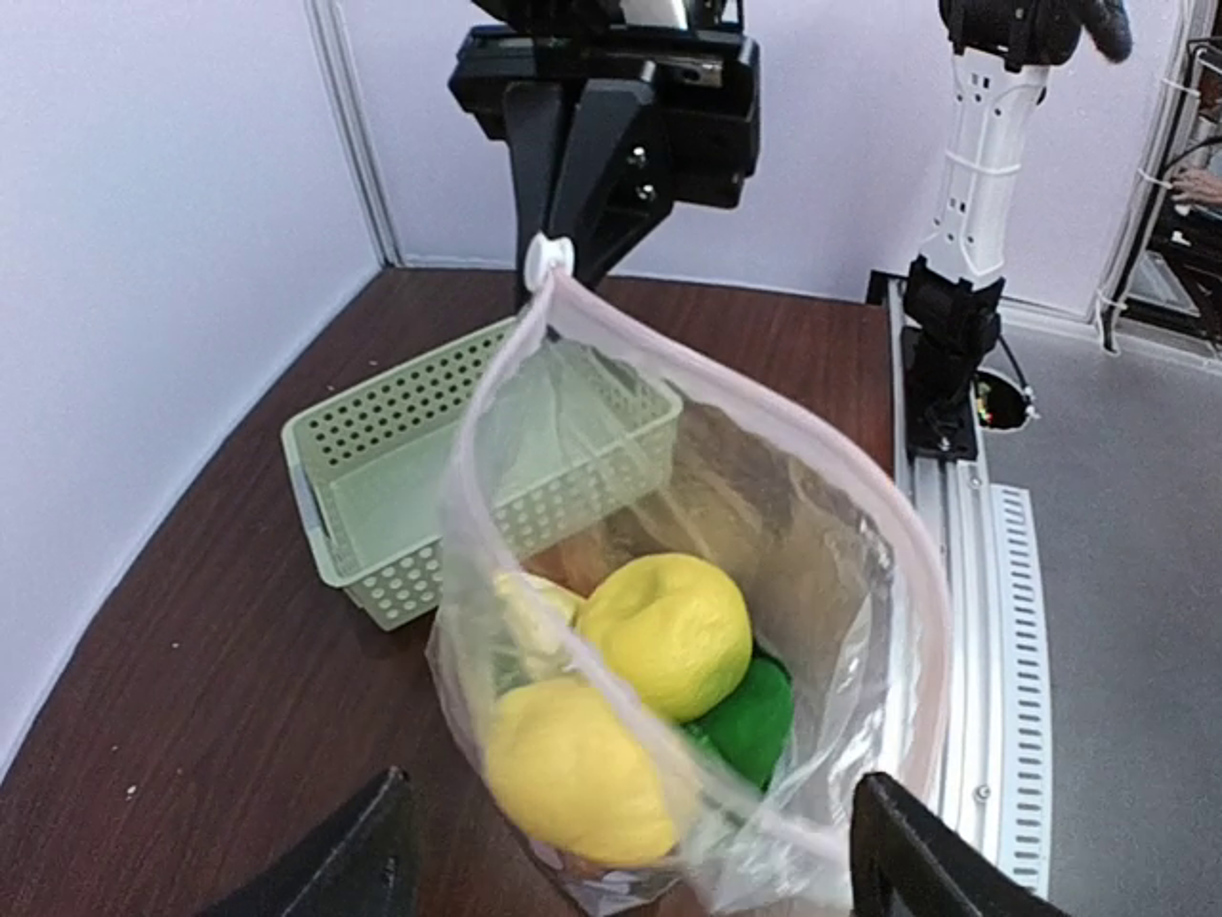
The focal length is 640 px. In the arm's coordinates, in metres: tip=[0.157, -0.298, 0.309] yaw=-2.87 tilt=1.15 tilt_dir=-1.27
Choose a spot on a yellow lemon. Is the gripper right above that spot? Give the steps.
Yellow lemon: pixel (669, 621)
Spot straight below the gripper: (668, 912)
Offset right in the image ≈ 0.005 m
Offset up in the image ≈ 0.094 m
Image right, in the arm's axes = (cos(yaw), sin(yaw)) = (cos(-2.87), sin(-2.87)) = (-0.963, -0.268)
Image up, in the arm's axes = (-sin(yaw), cos(yaw)) = (0.268, -0.963)
Move = offset right * image right + offset up * image up = 0.005 * (-0.963, -0.268) + 0.094 * (0.268, -0.963) = (0.020, -0.092) m
New position = tip + move = (0.157, -0.298) + (0.020, -0.092) = (0.177, -0.390) m
Length of the move = sqrt(0.020^2 + (-0.092)^2) = 0.094 m
Lined up (within 0.02 m)? 0.094 >= 0.02, so no
